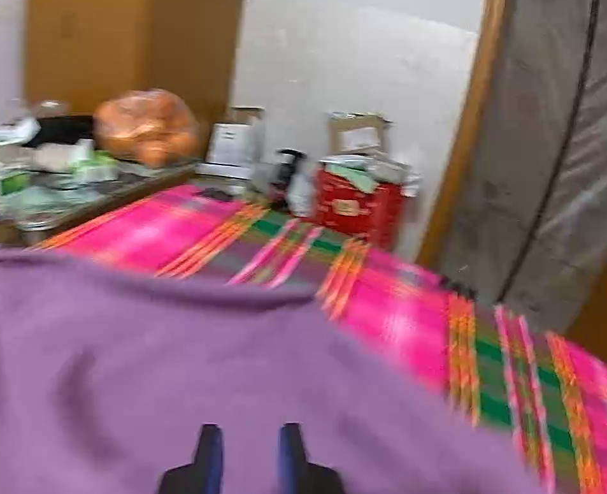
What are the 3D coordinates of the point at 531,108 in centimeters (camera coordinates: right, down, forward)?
(96.5, -63.7, 138.7)

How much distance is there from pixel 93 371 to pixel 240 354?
96mm

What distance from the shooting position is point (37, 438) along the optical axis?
0.147 m

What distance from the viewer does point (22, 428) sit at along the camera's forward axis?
15.0cm

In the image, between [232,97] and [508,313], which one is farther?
[232,97]

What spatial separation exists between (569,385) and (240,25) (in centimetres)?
171.6

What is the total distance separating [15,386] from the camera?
173 millimetres

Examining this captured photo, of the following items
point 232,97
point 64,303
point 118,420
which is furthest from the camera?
point 232,97

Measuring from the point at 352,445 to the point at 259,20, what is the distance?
1.708 m

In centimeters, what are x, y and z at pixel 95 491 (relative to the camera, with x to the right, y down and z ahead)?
(-9.4, 10.8, 13.3)

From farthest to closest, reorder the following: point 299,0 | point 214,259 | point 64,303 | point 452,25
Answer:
point 299,0, point 452,25, point 214,259, point 64,303

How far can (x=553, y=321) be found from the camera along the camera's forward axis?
63.49 inches

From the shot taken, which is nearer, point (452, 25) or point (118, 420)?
point (118, 420)

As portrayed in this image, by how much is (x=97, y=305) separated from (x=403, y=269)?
1.054ft

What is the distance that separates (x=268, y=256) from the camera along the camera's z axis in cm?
40.2

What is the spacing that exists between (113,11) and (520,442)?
1.506 metres

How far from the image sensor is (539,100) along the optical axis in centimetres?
135.9

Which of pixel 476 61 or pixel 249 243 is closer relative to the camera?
pixel 249 243

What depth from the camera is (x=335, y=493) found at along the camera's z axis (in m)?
0.076

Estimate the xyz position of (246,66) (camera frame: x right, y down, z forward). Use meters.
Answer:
(-0.222, -0.810, 1.595)

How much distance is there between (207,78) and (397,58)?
0.736 m

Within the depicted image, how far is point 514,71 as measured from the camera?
1.360 m

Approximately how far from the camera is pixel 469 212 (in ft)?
5.430
